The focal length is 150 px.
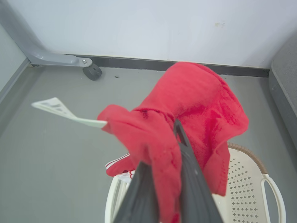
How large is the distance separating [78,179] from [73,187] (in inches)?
0.87

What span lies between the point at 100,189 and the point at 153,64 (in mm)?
483

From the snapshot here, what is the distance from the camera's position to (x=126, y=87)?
60.1 centimetres

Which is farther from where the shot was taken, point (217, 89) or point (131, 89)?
point (131, 89)

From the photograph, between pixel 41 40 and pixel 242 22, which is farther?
pixel 41 40

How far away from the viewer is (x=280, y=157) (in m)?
0.444

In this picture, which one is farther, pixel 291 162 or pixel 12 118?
pixel 12 118

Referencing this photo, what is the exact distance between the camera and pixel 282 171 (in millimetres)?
420

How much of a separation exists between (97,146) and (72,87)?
25.9 centimetres

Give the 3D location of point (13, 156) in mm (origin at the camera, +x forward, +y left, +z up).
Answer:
(459, 384, -129)

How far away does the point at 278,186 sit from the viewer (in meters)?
0.398

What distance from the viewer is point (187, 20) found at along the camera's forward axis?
480 mm

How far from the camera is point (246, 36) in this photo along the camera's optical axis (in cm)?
49.8

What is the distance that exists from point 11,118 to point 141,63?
0.478 meters

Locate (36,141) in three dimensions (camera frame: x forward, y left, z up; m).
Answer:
(0.484, 0.336, -0.090)

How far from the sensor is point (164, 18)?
0.483m

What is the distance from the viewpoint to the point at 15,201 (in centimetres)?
39.8
